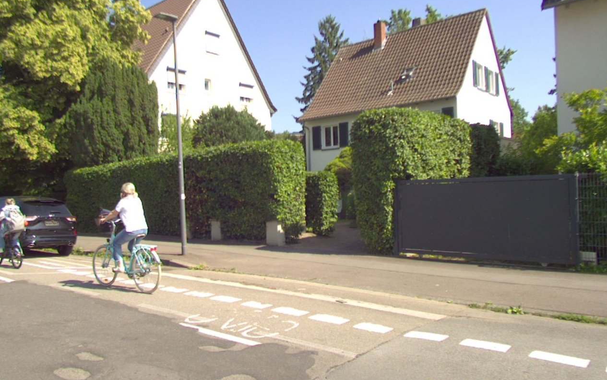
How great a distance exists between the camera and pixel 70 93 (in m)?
21.8

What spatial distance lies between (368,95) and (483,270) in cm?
1929

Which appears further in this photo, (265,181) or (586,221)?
(265,181)

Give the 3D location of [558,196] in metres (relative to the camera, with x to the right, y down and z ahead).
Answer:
(4.53, 0.11, 9.13)

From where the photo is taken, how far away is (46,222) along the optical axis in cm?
1227

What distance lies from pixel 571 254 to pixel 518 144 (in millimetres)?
10442

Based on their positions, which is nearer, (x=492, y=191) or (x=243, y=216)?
(x=492, y=191)

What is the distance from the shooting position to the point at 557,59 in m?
13.5

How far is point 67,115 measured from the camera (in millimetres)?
18968

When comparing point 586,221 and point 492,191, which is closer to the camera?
point 586,221

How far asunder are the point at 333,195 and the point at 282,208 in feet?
9.28

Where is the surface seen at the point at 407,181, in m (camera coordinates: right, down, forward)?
(2.23, -0.17, 10.77)

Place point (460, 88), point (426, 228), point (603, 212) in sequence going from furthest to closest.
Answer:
point (460, 88), point (426, 228), point (603, 212)

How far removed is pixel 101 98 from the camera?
19.0m

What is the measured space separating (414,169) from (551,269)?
11.4ft

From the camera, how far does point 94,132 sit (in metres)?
18.5

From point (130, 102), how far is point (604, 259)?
16.9m

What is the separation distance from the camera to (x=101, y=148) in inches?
735

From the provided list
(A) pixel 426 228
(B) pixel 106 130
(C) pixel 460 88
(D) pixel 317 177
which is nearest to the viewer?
(A) pixel 426 228

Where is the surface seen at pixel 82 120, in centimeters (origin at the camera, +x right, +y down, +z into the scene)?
(-892, -273, 1849)

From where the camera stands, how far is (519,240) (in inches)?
374

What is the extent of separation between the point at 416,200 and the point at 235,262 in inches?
163

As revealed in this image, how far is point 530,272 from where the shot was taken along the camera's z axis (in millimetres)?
8533
